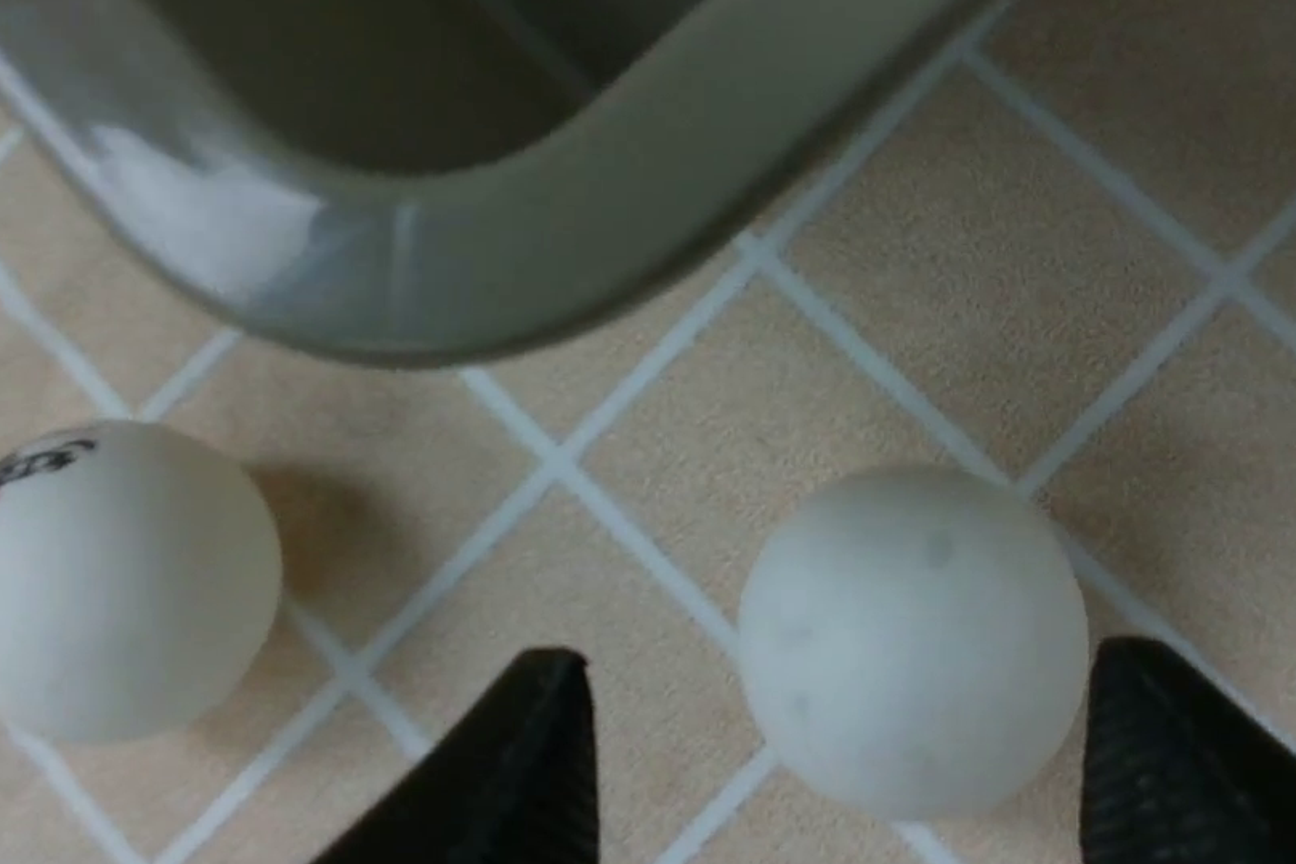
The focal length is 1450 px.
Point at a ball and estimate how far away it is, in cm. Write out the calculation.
Pixel: (103, 565)
Endpoints: (104, 422), (104, 741)
Size in pixels = 741 - 422 = 319 px
Physical size ≈ 3.8 cm
Depth = focal length · physical size / size in pixels = 1450 · 3.8 / 319 = 17.3 cm
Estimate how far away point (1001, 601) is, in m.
0.15
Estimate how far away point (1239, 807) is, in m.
0.09
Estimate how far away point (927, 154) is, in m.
0.20
